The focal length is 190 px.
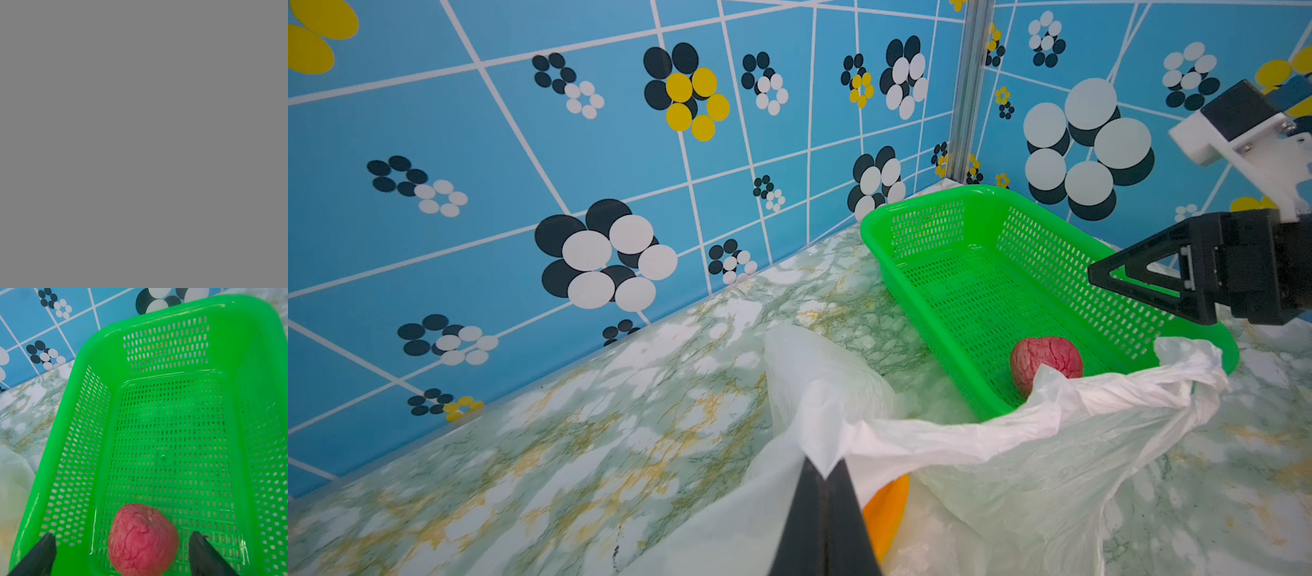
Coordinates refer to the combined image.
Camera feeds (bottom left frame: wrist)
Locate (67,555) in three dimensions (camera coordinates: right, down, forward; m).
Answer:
(-0.089, 0.136, 0.205)

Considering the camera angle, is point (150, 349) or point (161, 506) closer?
point (161, 506)

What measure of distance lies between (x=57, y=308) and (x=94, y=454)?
0.328 m

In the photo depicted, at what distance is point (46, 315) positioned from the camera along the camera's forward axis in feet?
1.301

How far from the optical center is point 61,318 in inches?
16.12

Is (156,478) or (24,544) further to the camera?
(156,478)

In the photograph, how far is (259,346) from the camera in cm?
23.2

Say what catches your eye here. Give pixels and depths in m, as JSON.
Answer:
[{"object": "red-pink textured ball", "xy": [142, 542], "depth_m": 0.172}]

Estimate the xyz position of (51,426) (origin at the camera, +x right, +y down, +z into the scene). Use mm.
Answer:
(-193, -10, 367)

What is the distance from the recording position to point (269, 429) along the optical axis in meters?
0.205

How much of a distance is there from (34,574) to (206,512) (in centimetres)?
20.9

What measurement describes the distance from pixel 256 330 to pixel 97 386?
22.3 cm

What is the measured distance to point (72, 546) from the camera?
215 mm

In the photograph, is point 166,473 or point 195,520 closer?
point 195,520

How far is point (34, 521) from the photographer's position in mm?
180

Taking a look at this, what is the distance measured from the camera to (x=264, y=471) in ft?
0.692

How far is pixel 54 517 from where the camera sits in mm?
200

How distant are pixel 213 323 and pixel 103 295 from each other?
254 millimetres
